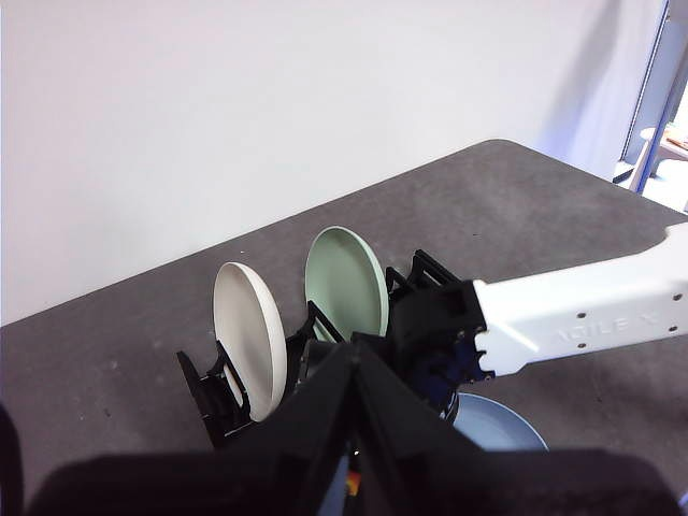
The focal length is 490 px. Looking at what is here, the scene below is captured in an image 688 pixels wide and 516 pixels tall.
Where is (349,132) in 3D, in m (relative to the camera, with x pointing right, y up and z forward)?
(-0.005, 0.256, 0.990)

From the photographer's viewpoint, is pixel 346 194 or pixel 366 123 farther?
pixel 346 194

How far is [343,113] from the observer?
3.131 feet

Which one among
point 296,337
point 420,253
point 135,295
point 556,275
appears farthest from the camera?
point 135,295

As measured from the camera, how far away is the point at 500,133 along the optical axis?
1.26 metres

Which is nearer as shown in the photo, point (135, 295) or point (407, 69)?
point (135, 295)

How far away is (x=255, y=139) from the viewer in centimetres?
87.9

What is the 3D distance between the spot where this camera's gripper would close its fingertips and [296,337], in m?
0.61

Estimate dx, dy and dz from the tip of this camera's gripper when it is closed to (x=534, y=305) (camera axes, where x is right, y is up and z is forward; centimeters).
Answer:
(12.3, -0.2, 20.9)

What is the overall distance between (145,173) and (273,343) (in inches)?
17.21

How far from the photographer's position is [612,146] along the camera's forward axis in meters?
1.62

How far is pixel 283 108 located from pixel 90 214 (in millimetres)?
368

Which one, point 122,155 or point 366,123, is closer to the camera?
point 122,155

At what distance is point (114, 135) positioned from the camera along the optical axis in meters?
0.74

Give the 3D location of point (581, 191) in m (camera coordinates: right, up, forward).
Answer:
(0.480, 0.141, 1.029)

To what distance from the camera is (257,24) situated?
774mm

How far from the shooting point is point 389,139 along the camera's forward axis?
3.468ft

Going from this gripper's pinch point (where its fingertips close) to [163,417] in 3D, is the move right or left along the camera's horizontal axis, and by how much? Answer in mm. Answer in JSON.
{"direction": "left", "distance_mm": 250}

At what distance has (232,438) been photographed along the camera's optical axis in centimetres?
60.7

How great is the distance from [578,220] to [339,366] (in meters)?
0.95

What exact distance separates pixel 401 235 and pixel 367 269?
326 millimetres

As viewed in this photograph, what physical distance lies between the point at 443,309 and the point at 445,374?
5.0cm

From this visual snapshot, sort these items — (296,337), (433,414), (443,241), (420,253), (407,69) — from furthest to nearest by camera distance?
(407,69)
(443,241)
(420,253)
(296,337)
(433,414)

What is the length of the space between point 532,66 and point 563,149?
365mm

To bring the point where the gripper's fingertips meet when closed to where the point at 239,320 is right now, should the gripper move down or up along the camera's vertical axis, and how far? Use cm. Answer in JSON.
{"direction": "down", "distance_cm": 5.4}

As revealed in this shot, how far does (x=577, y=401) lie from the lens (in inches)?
25.06

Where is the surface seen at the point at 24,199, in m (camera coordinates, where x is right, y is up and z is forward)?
(-0.482, 0.088, 0.721)
